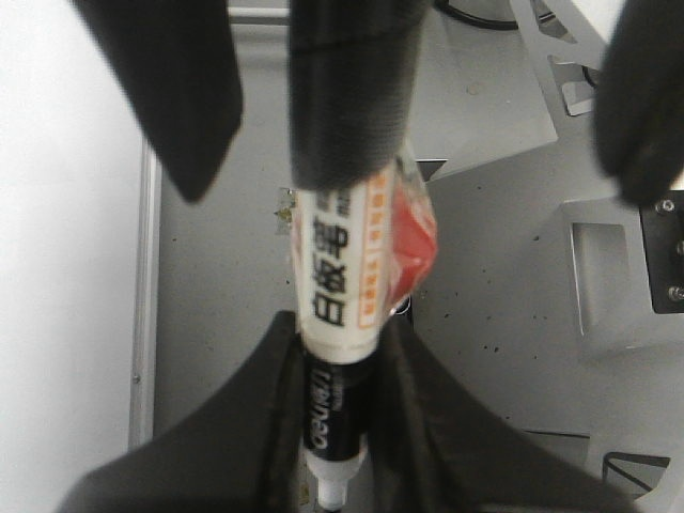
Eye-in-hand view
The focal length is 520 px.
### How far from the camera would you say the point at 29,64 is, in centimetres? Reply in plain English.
Looks like 30.5cm.

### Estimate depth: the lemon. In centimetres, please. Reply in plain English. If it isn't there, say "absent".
absent

